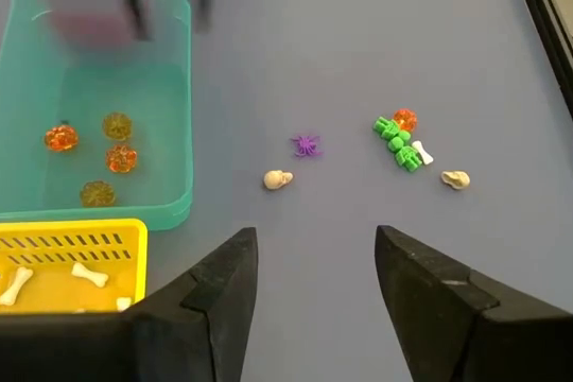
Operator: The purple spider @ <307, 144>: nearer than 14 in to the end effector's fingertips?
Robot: Yes.
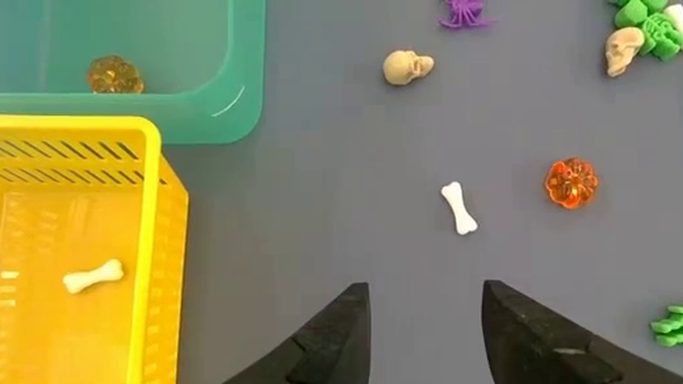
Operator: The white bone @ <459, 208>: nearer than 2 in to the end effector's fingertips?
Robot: No.
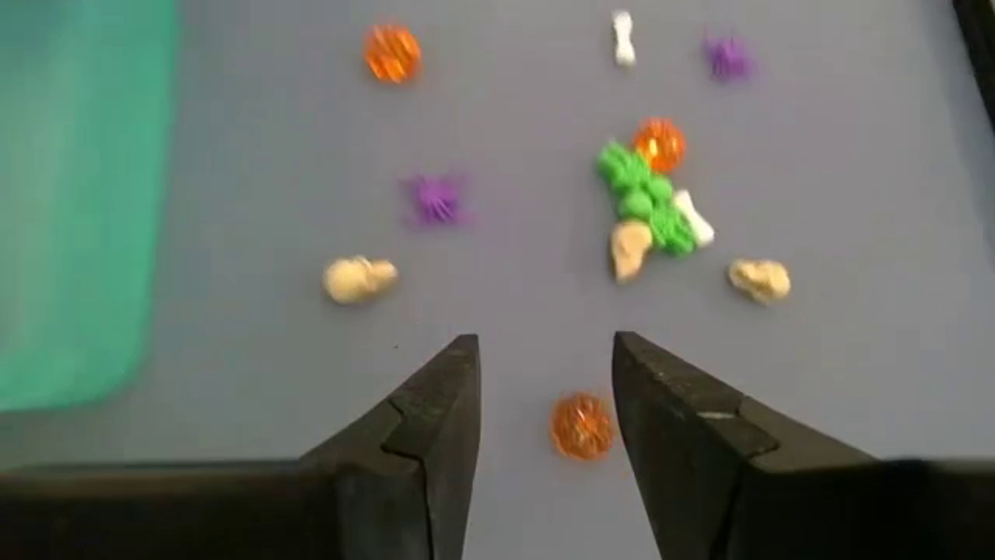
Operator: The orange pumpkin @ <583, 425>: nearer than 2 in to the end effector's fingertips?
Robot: No.
